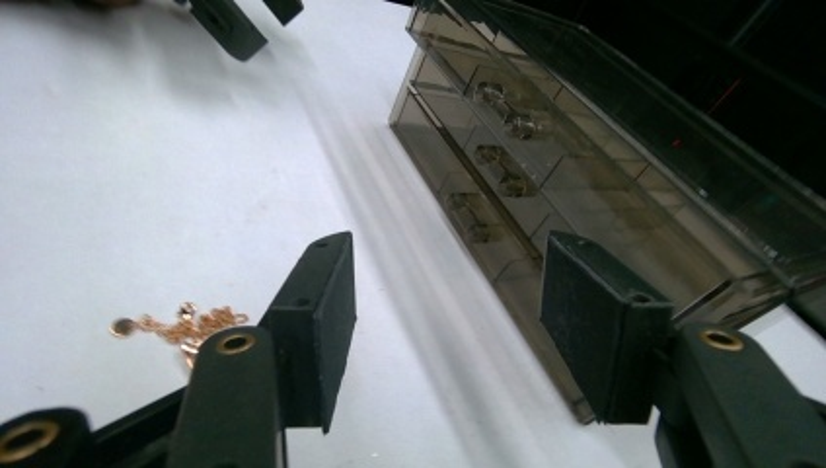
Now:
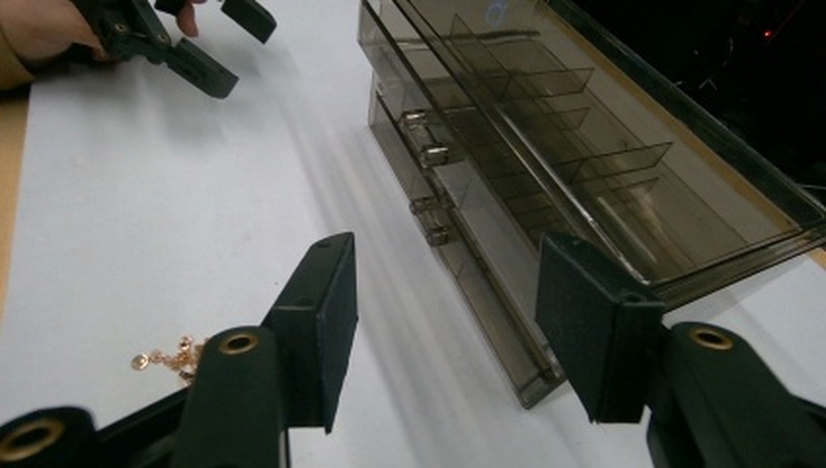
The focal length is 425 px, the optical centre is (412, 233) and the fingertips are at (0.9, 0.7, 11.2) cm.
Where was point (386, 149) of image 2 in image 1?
[411, 147]
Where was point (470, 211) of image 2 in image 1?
[548, 196]
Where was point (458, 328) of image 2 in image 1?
[500, 333]
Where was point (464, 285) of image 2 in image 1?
[505, 289]
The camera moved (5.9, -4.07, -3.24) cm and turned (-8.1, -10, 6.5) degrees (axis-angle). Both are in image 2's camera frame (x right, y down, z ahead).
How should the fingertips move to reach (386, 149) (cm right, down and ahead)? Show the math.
Match in image 1: (411, 147)
Lens distortion: small
Without the rotation = (411, 147) rotated by (8.1, 10, -6.5) degrees = (473, 77)
Shift in x = 473 − 386 = 87 px
Pixels from centre = 473 − 412 = 61 px
Depth = (focal length × move right − pixels from centre × move ahead) / shift = (425 × 5.9 − 61 × (-3.24)) / 87 = (2507.5 − (-197.64)) / 87 = 2705.14 / 87 = 31.1 cm
Right of the camera = (x − centre x) × depth / focal length = (386 − 412) × 31.1 / 425 = -1.9 cm
Down from the camera = (y − centre y) × depth / focal length = (149 − 233) × 31.1 / 425 = -6.1 cm
Offset = (right, down, depth) − fingertips = (-1.9, -6.1, 31.1) − (0.9, 0.7, 11.2) = (-2.8, -6.8, 19.9) cm
Would the fingertips close on that exact spot? no
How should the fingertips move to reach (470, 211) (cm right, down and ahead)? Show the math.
Match in image 1: (548, 196)
Lens distortion: small
Without the rotation = (548, 196) rotated by (8.1, 10, -6.5) degrees = (631, 108)
Shift in x = 631 − 470 = 161 px
Pixels from centre = 631 − 412 = 219 px
Depth = (focal length × move right − pixels from centre × move ahead) / shift = (425 × 5.9 − 219 × (-3.24)) / 161 = (2507.5 − (-709.56)) / 161 = 3217.06 / 161 = 20.0 cm
Right of the camera = (x − centre x) × depth / focal length = (470 − 412) × 20.0 / 425 = 2.7 cm
Down from the camera = (y − centre y) × depth / focal length = (211 − 233) × 20.0 / 425 = -1.0 cm
Offset = (right, down, depth) − fingertips = (2.7, -1.0, 20.0) − (0.9, 0.7, 11.2) = (1.8, -1.7, 8.8) cm
Would the fingertips close on that exact spot? no
